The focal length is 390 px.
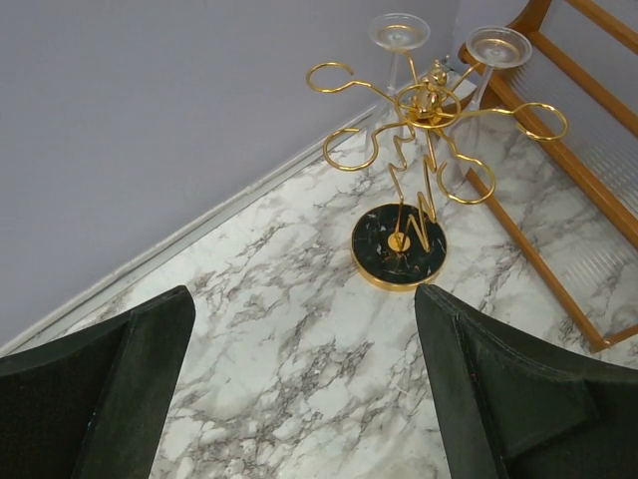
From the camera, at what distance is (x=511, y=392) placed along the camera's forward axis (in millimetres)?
76

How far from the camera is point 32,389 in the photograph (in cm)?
6.6

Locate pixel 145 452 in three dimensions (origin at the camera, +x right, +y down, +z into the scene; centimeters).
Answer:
(-4.9, 5.7, 10.7)

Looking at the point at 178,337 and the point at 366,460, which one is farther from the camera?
the point at 366,460

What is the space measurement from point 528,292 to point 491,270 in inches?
2.45

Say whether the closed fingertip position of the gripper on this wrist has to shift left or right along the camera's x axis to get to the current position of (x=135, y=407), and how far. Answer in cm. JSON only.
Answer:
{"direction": "left", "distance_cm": 4.2}

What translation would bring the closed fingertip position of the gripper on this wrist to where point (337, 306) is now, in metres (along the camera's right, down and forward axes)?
(0.030, 0.077, 0.454)

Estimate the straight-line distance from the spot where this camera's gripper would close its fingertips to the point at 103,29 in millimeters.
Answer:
426

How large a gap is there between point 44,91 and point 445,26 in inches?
29.48

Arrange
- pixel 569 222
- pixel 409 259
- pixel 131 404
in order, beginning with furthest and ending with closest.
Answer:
pixel 569 222 > pixel 409 259 > pixel 131 404

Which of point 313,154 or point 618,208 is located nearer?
point 618,208

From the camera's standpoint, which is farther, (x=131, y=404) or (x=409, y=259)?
(x=409, y=259)

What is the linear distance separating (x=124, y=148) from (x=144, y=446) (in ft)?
1.64

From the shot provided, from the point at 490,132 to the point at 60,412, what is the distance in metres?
0.83

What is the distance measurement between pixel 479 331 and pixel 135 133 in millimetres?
535

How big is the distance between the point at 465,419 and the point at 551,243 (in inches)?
25.17

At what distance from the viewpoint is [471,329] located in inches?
3.80

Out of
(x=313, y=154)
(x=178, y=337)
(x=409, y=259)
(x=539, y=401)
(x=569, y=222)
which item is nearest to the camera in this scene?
(x=539, y=401)

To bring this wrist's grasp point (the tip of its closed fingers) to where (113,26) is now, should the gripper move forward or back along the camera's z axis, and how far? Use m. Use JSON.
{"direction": "forward", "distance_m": 0.266}

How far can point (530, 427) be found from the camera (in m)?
0.07

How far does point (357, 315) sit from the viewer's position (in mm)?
596

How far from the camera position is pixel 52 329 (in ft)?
2.00

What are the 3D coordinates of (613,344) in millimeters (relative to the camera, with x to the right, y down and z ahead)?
(404, 138, 536)

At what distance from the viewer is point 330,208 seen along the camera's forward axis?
0.70m

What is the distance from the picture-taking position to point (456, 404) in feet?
0.35

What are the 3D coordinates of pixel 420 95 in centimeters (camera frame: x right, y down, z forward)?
(9.7, -14.9, 38.8)

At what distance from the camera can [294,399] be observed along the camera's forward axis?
540 millimetres
